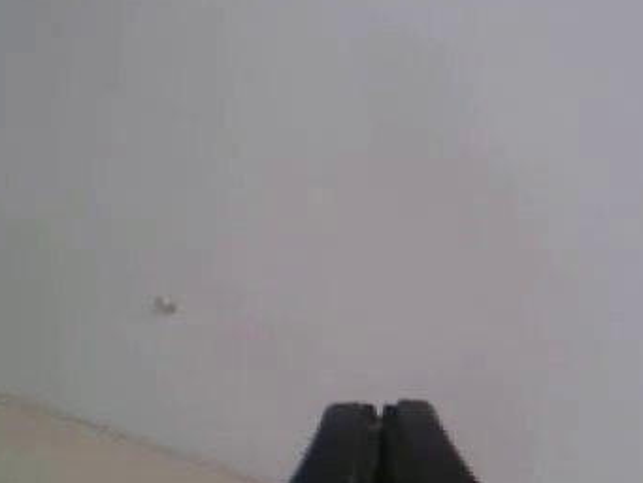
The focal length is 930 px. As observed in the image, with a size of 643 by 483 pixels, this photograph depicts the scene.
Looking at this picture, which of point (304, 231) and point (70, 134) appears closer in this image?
point (304, 231)

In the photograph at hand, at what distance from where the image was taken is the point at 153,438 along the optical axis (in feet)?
2.602

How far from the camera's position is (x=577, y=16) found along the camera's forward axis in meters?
0.540

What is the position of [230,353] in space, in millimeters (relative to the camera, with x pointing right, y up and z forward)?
(-70, -87, 732)

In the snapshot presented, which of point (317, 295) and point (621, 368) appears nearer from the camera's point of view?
point (621, 368)

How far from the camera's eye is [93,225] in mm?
755

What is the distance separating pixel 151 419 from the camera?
0.788 m

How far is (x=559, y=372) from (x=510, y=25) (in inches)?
9.03

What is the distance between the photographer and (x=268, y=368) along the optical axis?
72.0 centimetres

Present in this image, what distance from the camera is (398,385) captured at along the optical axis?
67.2 cm

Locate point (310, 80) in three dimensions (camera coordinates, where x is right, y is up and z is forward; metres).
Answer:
(-0.008, 0.110, 0.631)

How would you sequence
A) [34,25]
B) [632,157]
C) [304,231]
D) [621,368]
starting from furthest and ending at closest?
[34,25] > [304,231] > [621,368] > [632,157]

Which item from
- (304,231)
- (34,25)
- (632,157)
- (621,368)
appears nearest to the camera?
(632,157)

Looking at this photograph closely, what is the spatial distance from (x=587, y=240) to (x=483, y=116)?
0.335ft

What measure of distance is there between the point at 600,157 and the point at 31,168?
1.488 ft

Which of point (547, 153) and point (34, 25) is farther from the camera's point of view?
point (34, 25)

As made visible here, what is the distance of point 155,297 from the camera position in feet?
2.455

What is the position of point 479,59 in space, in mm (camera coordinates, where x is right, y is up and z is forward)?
(99, 114, 573)

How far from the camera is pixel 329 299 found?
2.220ft

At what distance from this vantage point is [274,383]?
2.367 ft

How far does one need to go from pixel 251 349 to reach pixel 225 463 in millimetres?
109

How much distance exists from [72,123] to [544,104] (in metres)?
0.370
